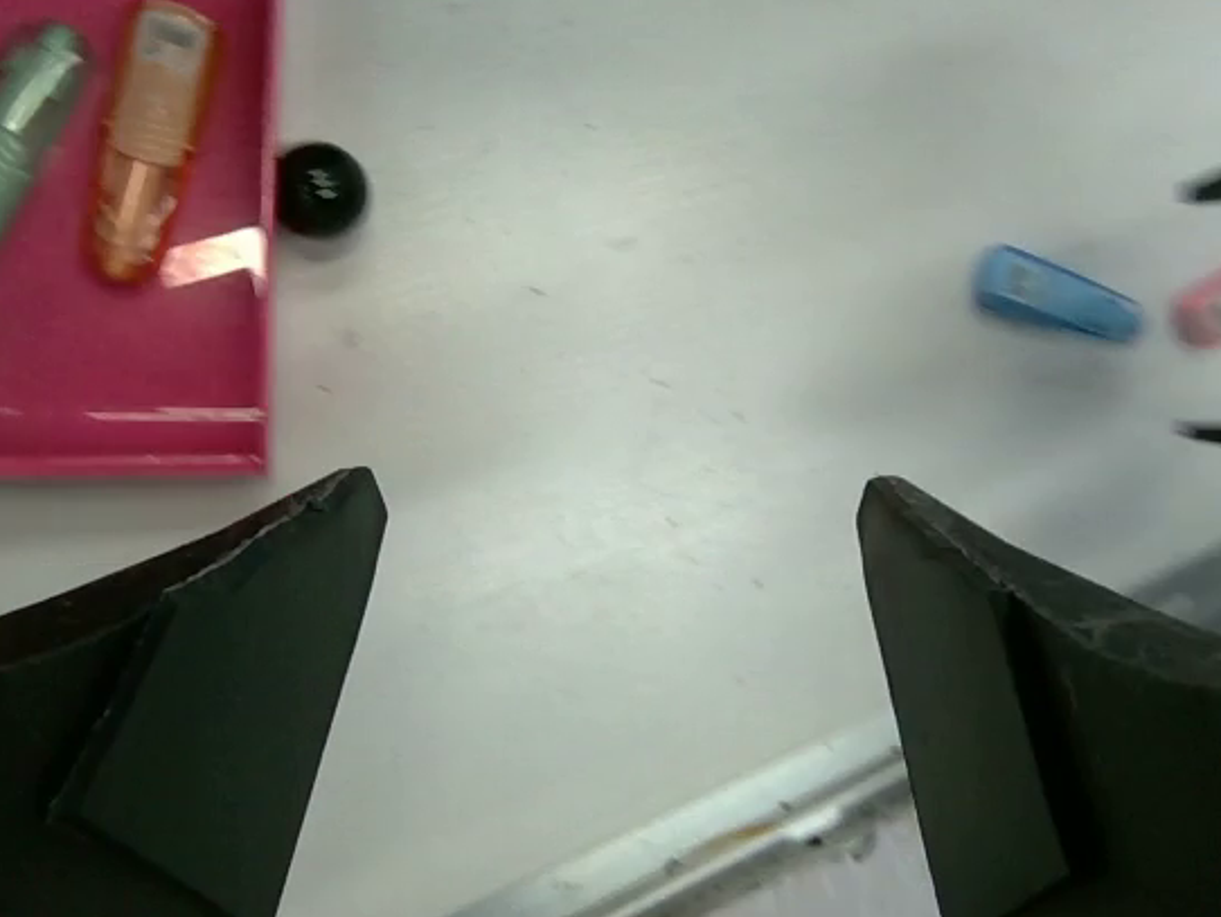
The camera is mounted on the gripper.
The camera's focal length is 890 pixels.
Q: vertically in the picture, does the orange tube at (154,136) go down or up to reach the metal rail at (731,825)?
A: down
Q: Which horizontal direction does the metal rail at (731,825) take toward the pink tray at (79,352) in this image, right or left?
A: left
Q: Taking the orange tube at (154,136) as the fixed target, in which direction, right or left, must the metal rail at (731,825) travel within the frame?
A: left
